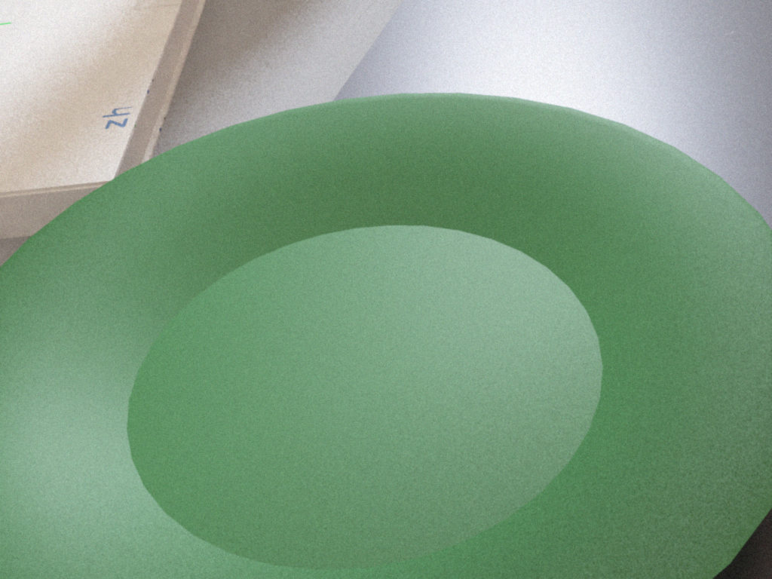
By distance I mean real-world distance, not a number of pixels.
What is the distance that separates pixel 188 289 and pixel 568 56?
0.144m

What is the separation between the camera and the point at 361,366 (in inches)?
8.97

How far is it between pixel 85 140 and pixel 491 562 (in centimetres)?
18.1

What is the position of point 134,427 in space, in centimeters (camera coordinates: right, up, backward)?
(-5.3, -2.9, -22.3)

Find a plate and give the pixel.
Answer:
[391, 355]

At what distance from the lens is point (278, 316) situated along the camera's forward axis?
0.802ft

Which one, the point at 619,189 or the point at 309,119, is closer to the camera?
the point at 619,189

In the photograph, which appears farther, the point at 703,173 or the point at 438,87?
the point at 438,87

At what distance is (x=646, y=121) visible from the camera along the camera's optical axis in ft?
0.959

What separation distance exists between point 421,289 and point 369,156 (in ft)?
0.158

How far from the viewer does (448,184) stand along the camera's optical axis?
0.874 feet

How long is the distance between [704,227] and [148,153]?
0.549 feet

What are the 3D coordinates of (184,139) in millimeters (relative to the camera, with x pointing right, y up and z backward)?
(-61, 46, -323)

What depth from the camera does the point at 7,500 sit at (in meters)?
0.199

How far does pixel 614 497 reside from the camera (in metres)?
0.185

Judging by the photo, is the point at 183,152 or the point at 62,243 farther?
the point at 183,152

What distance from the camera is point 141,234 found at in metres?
0.262

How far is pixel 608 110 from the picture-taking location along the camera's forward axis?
299 mm
